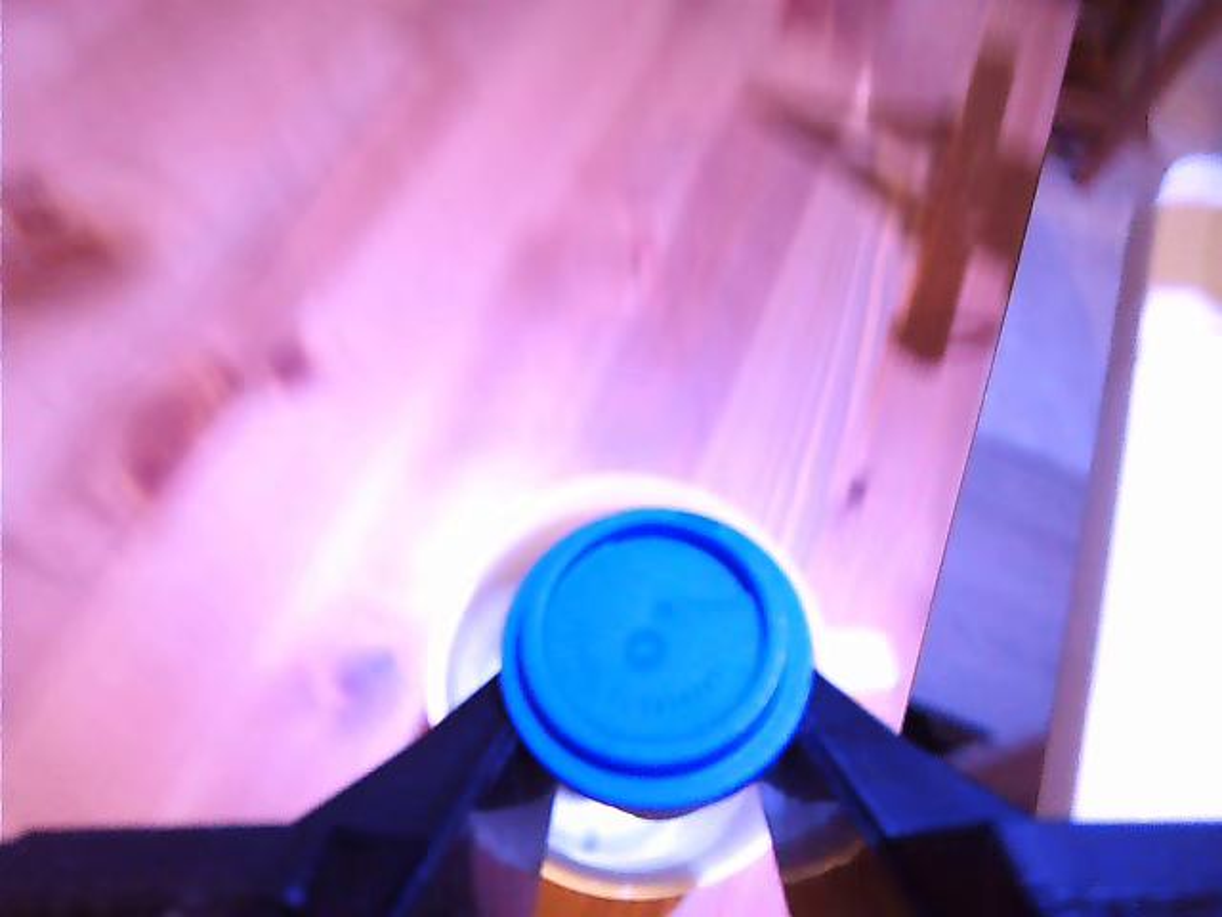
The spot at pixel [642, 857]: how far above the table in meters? 0.075m
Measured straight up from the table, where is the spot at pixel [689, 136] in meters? 0.000m
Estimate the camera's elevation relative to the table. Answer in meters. 0.253m
